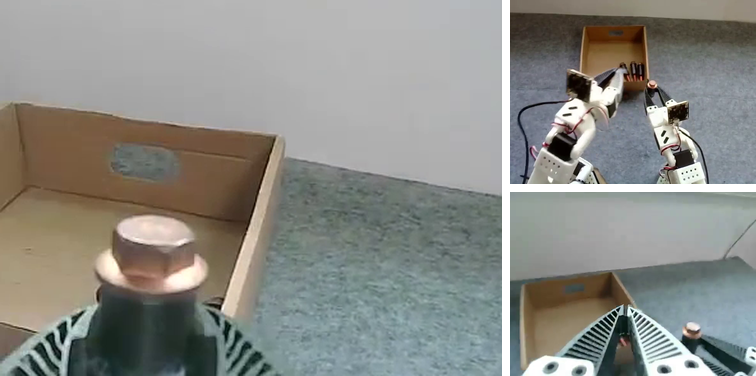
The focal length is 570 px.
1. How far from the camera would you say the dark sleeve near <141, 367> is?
approx. 10.7 cm
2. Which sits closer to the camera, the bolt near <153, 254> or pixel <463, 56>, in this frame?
the bolt near <153, 254>
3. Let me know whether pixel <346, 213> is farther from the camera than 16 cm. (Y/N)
Y
